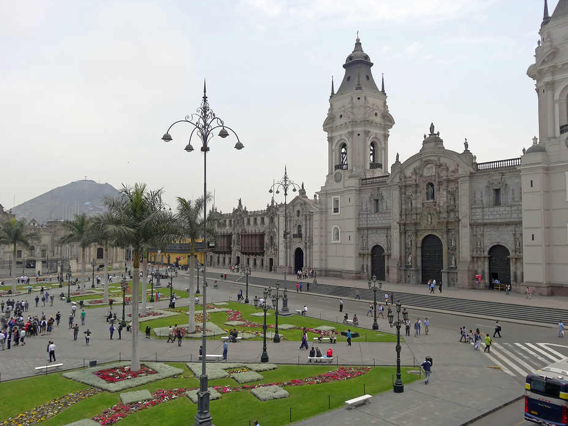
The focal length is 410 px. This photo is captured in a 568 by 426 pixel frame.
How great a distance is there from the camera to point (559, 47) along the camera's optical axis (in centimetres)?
4339

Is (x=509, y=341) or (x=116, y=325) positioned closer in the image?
(x=509, y=341)

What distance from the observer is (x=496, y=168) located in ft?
154

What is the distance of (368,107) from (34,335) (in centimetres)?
5259

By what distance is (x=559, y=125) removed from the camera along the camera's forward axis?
42452mm

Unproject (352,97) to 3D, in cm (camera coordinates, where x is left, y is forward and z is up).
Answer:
(-1079, 6371, 1820)

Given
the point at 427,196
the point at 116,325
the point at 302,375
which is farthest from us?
the point at 427,196

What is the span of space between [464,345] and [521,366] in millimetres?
4853

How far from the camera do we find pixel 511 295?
42.2 m

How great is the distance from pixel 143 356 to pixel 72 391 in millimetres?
6044

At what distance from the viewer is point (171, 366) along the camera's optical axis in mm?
22758

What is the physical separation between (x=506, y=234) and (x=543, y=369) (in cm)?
3370

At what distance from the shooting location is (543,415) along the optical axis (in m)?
14.5

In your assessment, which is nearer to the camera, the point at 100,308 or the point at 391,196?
the point at 100,308

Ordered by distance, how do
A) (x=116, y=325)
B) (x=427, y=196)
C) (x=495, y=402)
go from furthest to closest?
(x=427, y=196) → (x=116, y=325) → (x=495, y=402)

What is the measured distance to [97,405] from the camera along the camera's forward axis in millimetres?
17313

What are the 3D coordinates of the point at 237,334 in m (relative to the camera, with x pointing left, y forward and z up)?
(3.46, 29.92, -8.95)

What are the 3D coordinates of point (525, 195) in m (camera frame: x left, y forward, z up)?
(-25.39, 43.07, 1.84)

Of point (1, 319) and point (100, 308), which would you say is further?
point (100, 308)

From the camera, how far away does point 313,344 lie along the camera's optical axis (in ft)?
91.7

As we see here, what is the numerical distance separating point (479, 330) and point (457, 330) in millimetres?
2902

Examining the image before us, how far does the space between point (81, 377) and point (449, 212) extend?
44142 millimetres

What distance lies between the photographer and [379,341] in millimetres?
28945
